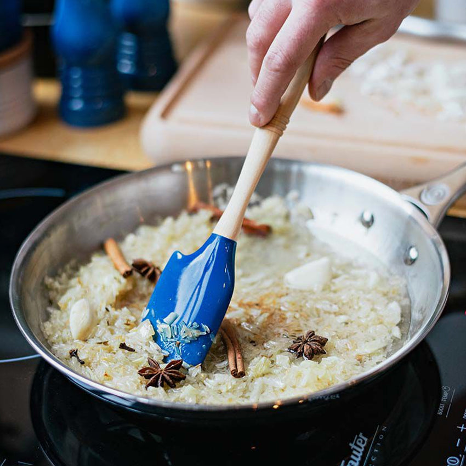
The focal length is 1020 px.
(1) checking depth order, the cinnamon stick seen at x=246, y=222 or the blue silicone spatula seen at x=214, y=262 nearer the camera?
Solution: the blue silicone spatula
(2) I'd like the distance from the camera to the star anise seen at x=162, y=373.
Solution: 21.9 inches
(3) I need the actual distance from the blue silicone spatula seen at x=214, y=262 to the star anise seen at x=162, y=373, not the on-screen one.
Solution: 2.9 inches
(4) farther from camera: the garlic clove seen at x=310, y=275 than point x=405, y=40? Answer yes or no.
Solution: no
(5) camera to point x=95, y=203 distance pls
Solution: 26.8 inches
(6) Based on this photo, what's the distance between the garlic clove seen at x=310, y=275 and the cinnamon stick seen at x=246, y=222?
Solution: 3.0 inches
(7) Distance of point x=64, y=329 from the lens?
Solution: 23.8 inches
